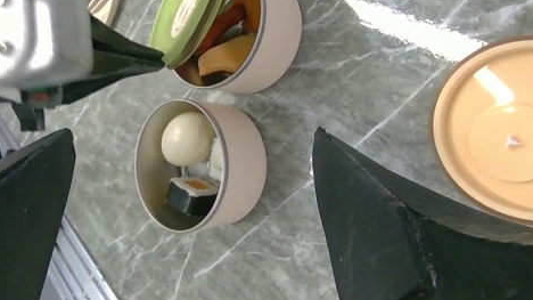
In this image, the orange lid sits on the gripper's right.
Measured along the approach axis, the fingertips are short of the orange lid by 8.3cm.
